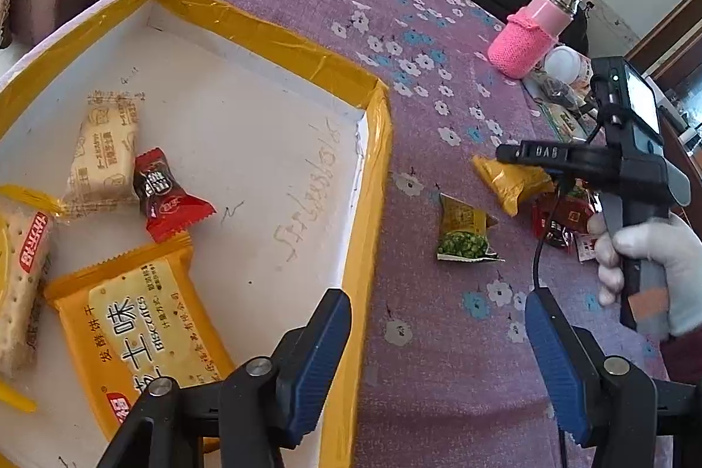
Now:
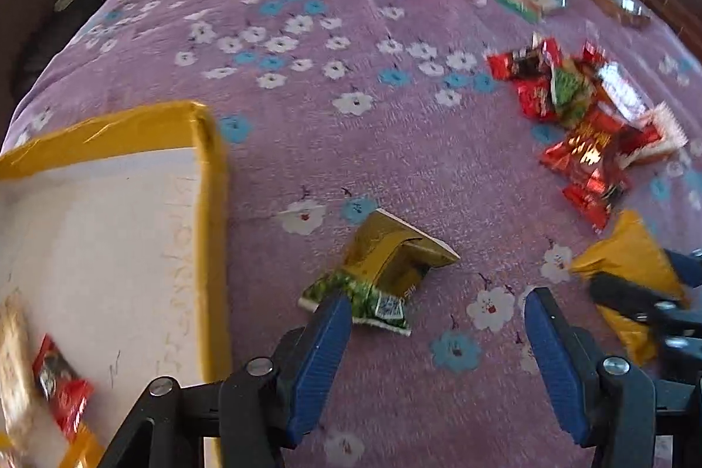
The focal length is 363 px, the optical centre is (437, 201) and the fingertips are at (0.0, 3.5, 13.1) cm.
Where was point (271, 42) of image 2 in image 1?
[403, 62]
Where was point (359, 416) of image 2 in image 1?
[413, 314]
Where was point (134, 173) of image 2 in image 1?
[291, 90]
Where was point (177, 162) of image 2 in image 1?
[332, 106]
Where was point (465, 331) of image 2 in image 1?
[483, 296]
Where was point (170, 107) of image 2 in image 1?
[358, 69]
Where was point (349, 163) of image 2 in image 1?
[441, 170]
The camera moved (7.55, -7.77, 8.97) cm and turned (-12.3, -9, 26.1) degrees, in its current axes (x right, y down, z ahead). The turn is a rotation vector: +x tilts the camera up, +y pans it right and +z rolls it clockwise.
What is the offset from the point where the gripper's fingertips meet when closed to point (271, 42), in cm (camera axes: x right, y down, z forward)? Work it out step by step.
In image 1: (403, 62)
Lens distortion: too large to triangulate
Depth ≈ 26.1 cm
Right of the camera ≈ -14.0 cm
Down from the camera ≈ -13.4 cm
From the fingertips = (right, down, depth) − fingertips = (-14.0, -13.4, 26.1) − (0.0, 3.5, 13.1) = (-14.0, -16.9, 13.0) cm
Between the fingers? no
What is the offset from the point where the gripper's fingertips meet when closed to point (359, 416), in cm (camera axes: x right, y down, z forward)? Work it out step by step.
In image 1: (413, 314)
Lens distortion: too large to triangulate
Depth ≈ 13.5 cm
Right of the camera ≈ -3.4 cm
Down from the camera ≈ 9.3 cm
From the fingertips = (right, down, depth) − fingertips = (-3.4, 9.3, 13.5) − (0.0, 3.5, 13.1) = (-3.4, 5.8, 0.4) cm
Between the fingers? no
